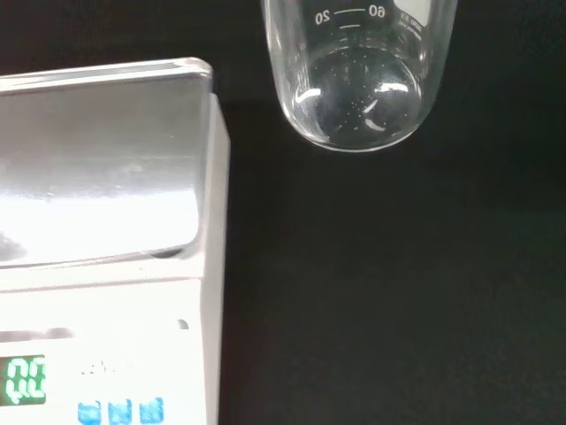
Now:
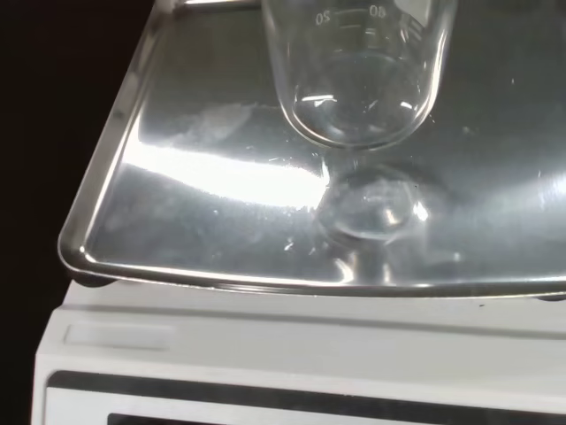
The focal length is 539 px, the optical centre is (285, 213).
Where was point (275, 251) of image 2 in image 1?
[7, 248]
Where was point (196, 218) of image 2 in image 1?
out of view
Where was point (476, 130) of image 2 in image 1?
[142, 166]
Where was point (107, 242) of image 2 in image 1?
out of view
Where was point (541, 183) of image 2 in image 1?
[170, 195]
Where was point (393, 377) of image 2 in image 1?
[72, 312]
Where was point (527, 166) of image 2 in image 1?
[165, 186]
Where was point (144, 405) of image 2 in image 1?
out of view
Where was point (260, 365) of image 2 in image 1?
out of view
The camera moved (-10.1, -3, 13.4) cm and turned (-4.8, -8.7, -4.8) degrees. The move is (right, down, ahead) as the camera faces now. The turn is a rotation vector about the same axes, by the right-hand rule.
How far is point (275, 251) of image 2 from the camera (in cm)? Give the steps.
In image 1: (7, 248)
Lens distortion: small
With the camera's turn undone = (7, 248) rotated by (4.8, 8.7, 4.8) degrees = (104, 183)
Shift in x = 104 - 275 = -171 px
Pixels from centre = 104 - 285 = -181 px
Depth = (focal length × move right - pixels from centre × move ahead) / shift = (539 × (-10.1) - (-181) × 13.4) / (-171) = (-5443.9 - (-2425.4)) / (-171) = -3018.5 / (-171) = 17.7 cm
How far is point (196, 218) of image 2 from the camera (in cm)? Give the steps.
In image 1: out of view, so can't triangulate
Depth ≈ 19.7 cm
